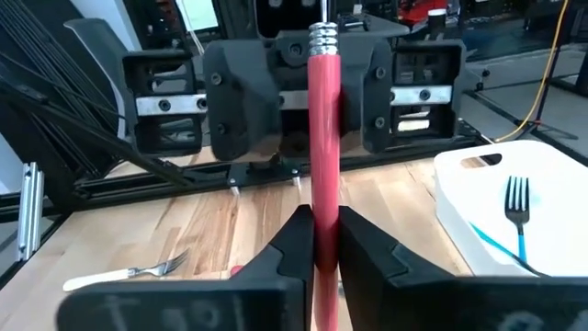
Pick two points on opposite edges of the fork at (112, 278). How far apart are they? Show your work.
Actual size ≈ 15.3 cm
Opposite edges: (65, 290), (185, 260)
Apparent size = √((185 - 65)² + (290 - 260)²) = 124 px
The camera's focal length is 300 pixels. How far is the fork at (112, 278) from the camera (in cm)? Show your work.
Depth = focal length · actual size / apparent size = 300 · 15.3 / 124 = 37.0 cm
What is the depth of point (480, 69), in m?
3.12
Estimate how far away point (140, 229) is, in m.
0.47
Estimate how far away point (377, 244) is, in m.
0.07
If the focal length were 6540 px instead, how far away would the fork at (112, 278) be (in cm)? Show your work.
Depth = focal length · actual size / apparent size = 6540 · 15.3 / 124 = 807.0 cm
